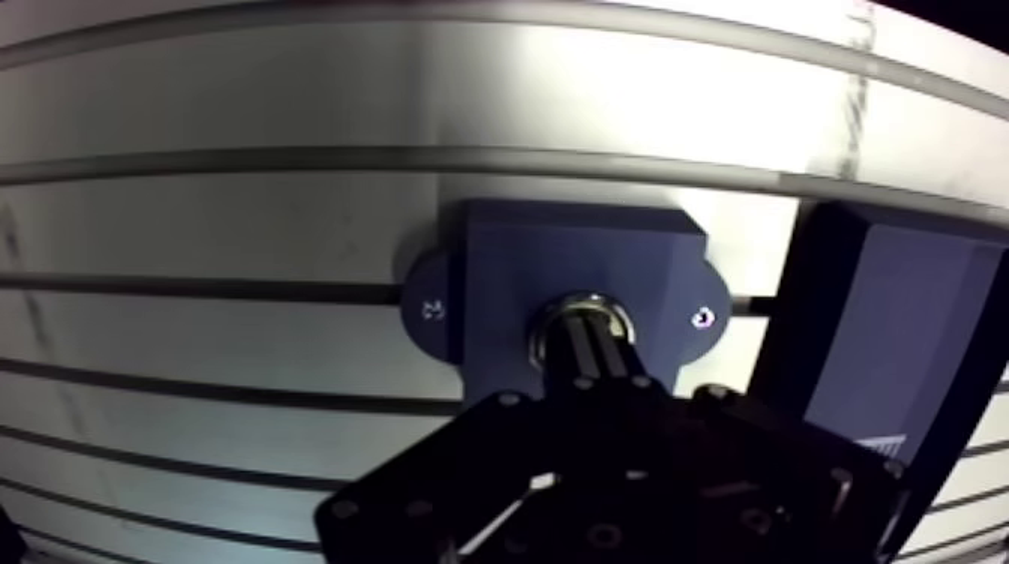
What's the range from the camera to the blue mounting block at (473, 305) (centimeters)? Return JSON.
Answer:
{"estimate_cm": 18}
